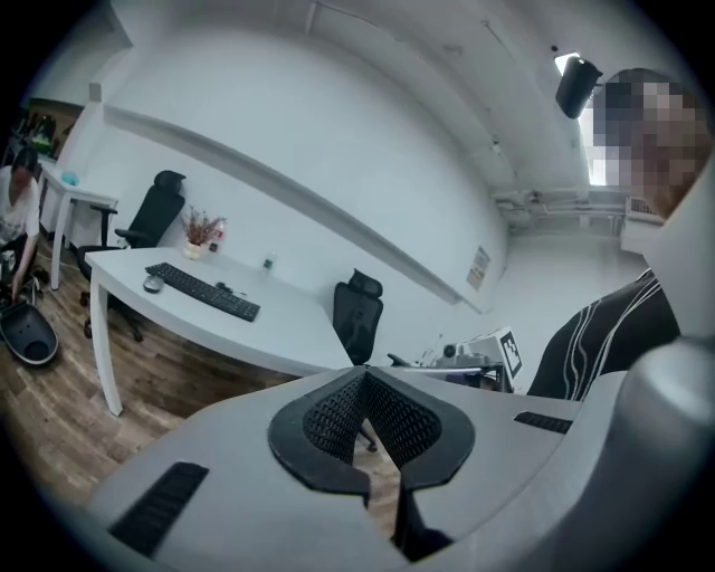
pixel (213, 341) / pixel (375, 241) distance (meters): 1.4
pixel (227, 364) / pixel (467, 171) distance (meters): 3.2
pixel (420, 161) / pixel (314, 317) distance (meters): 1.7
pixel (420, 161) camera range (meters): 1.4
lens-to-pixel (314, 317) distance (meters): 0.9
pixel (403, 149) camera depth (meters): 1.3
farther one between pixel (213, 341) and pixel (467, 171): pixel (467, 171)
